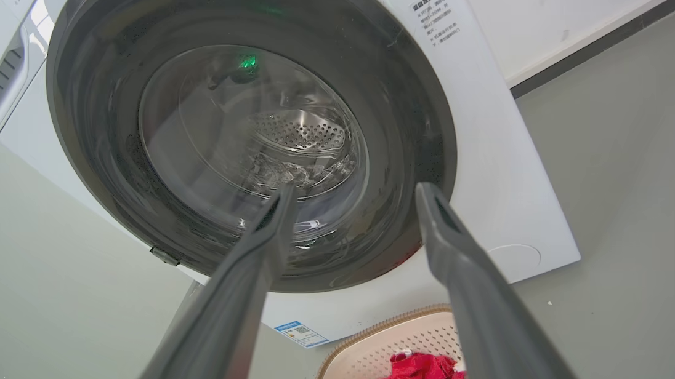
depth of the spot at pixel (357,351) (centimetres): 55.0
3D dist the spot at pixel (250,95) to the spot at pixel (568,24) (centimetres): 90.1
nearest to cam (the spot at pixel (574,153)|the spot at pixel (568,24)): spot at pixel (574,153)
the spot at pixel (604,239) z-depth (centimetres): 50.6
